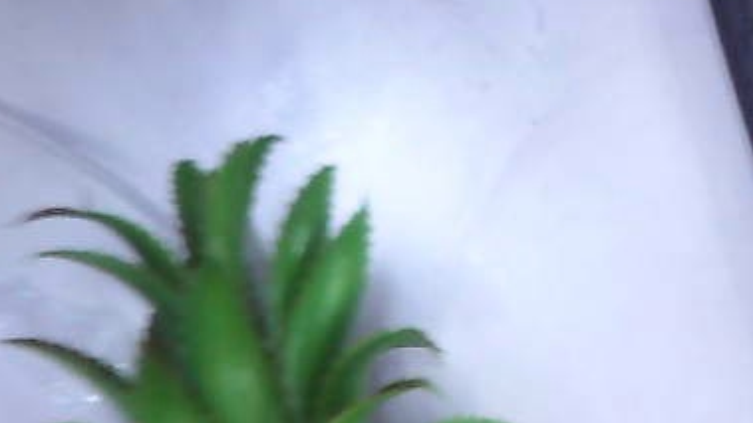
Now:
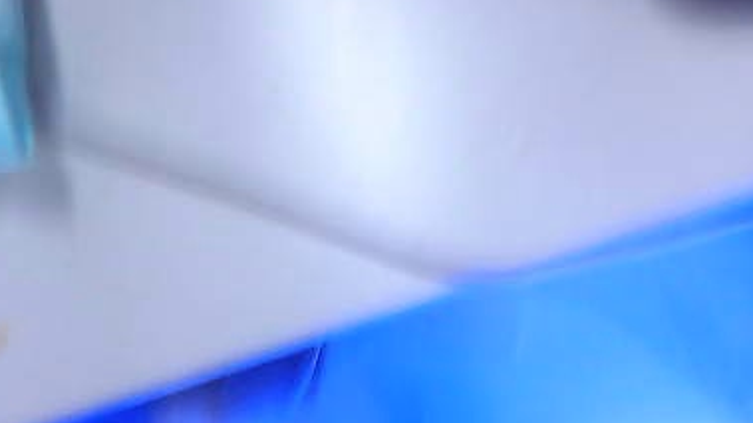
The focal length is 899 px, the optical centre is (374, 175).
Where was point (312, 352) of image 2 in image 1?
out of view
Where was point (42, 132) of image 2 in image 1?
out of view
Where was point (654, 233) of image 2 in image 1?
out of view
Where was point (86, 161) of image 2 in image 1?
out of view
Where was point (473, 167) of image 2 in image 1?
out of view
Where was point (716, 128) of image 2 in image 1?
out of view
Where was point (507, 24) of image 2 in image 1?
out of view
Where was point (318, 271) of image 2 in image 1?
out of view
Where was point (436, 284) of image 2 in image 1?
out of view
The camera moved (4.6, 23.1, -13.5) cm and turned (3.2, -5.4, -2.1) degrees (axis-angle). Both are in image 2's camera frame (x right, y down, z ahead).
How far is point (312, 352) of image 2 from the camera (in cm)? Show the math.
Match in image 1: out of view, so can't triangulate
Depth: about 35.1 cm
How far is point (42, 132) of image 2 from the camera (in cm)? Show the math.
Match in image 1: out of view, so can't triangulate
Depth: about 35.5 cm
